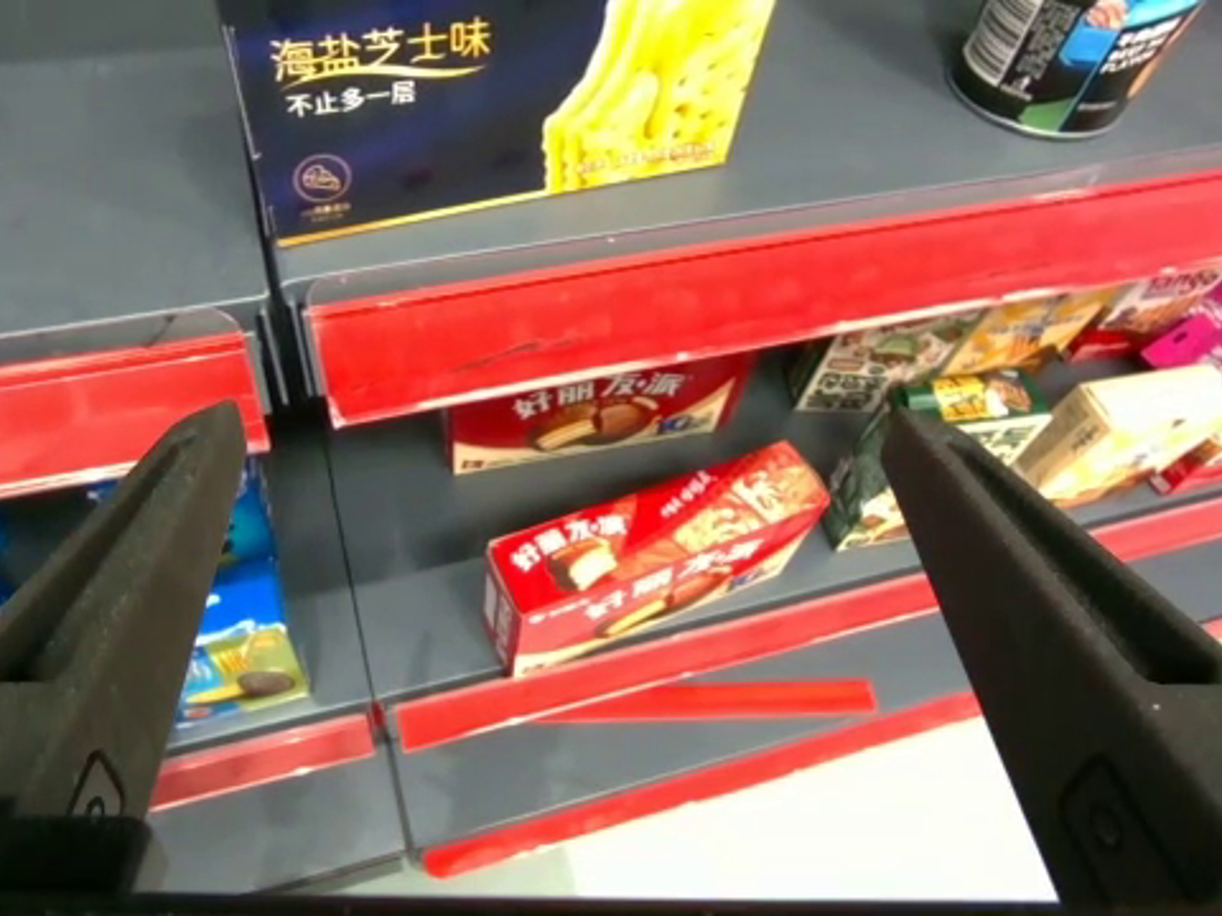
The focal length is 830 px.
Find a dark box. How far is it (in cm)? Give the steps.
Location: (492, 103)
Endpoints: (250, 123), (737, 123)
Apparent span = 737 - 250 = 487 px
Real span ~ 16.3 cm
Depth = focal length * real span / apparent span = 830 * 16.3 / 487 = 27.8 cm
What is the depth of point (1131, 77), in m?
0.30
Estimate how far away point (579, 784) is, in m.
0.82
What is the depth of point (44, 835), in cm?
6.1
